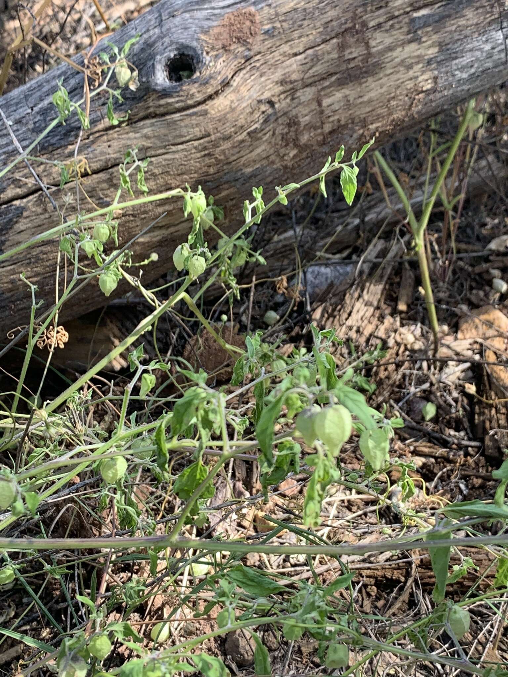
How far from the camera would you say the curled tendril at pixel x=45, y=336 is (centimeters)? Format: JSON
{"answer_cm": 60}
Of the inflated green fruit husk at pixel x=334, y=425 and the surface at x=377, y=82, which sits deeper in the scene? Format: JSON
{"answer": "surface at x=377, y=82"}
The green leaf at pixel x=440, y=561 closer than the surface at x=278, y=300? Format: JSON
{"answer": true}
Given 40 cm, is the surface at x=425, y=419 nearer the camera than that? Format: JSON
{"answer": false}
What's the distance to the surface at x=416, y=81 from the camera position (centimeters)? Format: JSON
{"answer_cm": 70}
